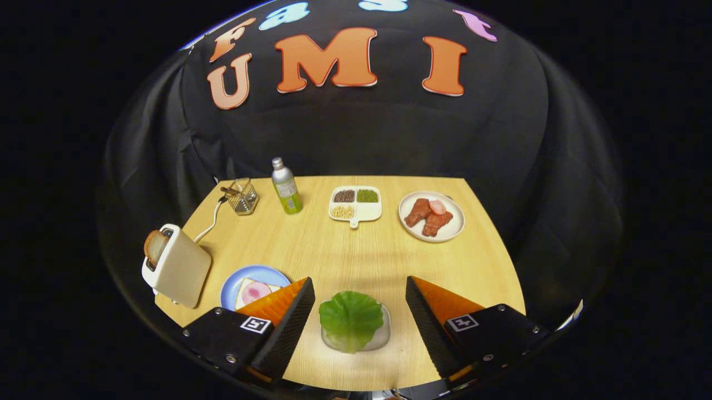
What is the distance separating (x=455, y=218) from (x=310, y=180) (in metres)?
0.55

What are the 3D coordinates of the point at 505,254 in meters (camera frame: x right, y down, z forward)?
(0.389, 0.147, 0.364)

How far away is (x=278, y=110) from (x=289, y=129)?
103 millimetres

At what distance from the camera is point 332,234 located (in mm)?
480

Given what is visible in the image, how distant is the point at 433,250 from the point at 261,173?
2.878 ft

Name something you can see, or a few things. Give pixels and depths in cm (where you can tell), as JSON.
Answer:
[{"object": "small clear tray", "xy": [384, 338]}, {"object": "toaster", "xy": [181, 266]}, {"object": "bench", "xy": [345, 250], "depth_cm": 43.9}, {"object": "divided dish", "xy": [356, 203], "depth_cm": 56.6}, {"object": "blue plate", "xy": [261, 275], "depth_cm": 35.6}, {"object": "leafy greens", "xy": [351, 320]}]

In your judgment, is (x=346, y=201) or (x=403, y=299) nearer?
(x=403, y=299)

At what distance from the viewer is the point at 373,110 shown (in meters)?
0.53

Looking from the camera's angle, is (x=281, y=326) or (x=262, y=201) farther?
(x=262, y=201)

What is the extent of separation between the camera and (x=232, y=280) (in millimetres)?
328

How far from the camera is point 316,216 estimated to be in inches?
21.26

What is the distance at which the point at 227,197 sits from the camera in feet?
1.58

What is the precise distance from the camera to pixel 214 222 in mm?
512

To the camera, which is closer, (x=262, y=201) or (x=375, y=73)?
(x=375, y=73)

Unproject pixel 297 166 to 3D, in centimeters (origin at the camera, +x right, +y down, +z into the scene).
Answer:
(-28.4, -21.0, 76.4)

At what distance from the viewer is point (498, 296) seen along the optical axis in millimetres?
283

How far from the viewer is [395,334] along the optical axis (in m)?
0.27

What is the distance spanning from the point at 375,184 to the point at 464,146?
39.1 centimetres
